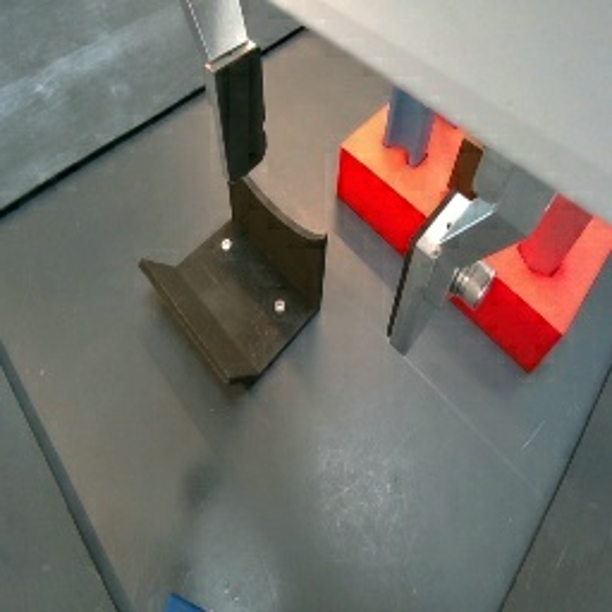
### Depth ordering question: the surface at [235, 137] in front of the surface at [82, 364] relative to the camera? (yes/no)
Yes.

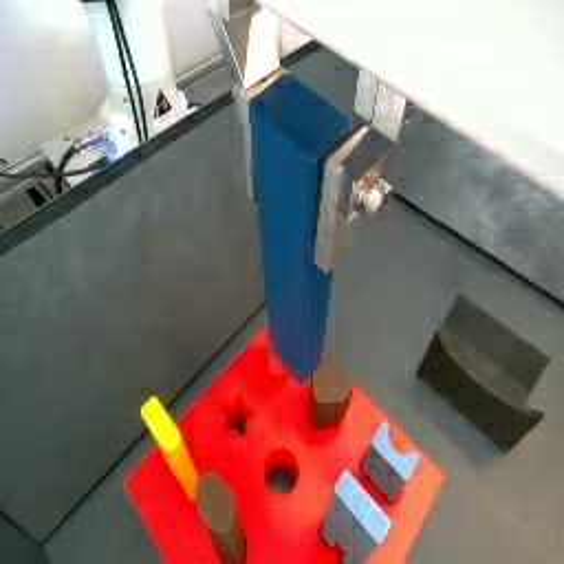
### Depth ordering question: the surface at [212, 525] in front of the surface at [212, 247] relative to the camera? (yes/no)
Yes.

